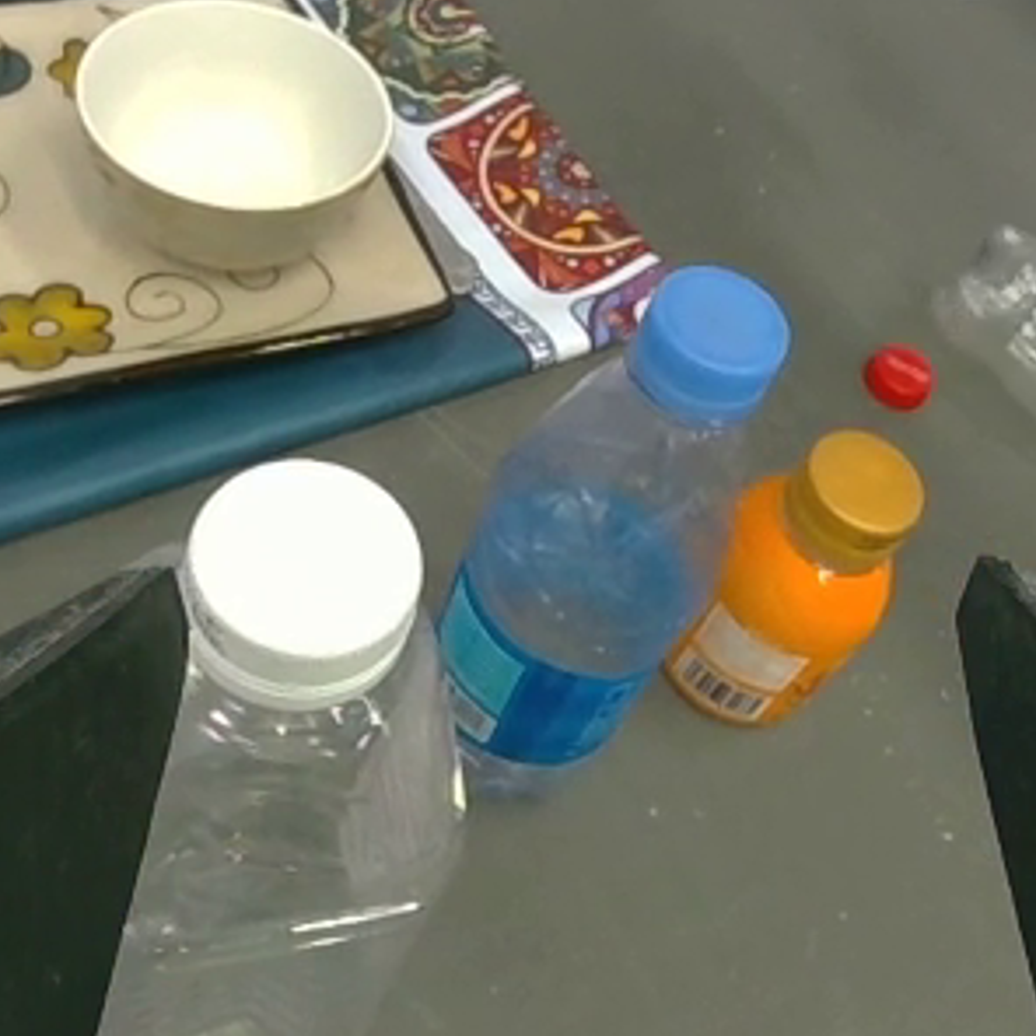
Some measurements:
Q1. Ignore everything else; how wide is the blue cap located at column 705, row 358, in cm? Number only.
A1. 3.0

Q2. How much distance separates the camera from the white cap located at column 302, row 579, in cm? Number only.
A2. 22.5

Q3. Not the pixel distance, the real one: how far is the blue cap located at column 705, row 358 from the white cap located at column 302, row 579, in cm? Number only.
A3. 10.7

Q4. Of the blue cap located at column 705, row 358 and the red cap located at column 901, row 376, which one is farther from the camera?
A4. red cap

